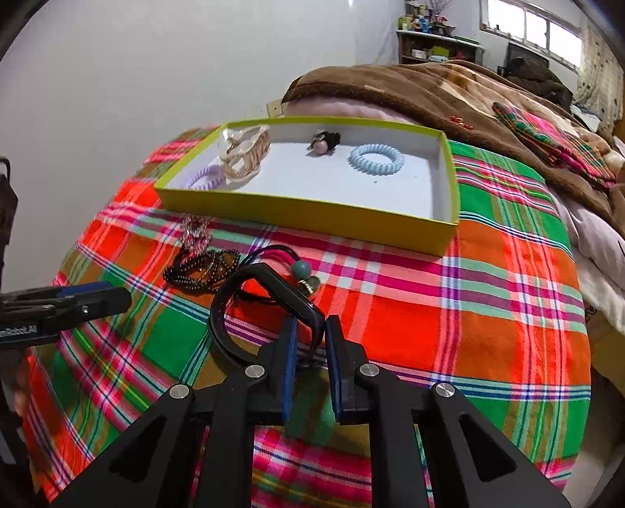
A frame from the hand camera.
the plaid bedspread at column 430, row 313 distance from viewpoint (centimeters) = 13
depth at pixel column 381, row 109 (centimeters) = 38
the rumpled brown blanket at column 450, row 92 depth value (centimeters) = 45
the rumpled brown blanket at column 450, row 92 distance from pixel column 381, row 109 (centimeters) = 28
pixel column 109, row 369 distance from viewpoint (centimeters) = 13
